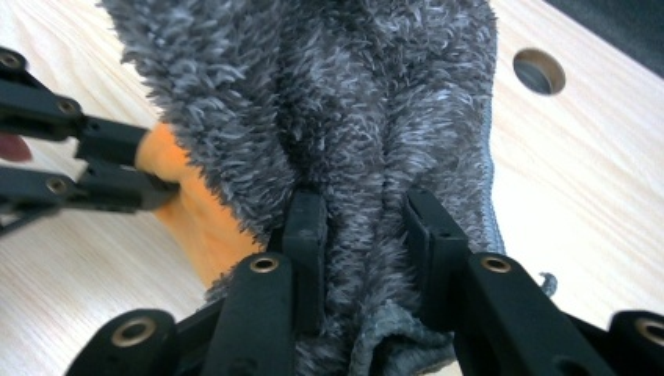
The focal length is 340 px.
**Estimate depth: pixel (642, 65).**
Looks like 32.5 cm.

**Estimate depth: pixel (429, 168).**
Looks like 9.9 cm.

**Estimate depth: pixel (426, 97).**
Looks like 10.2 cm.

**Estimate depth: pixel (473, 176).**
Looks like 11.1 cm.

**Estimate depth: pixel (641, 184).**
Looks like 27.6 cm.

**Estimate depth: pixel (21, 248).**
Looks like 19.1 cm.

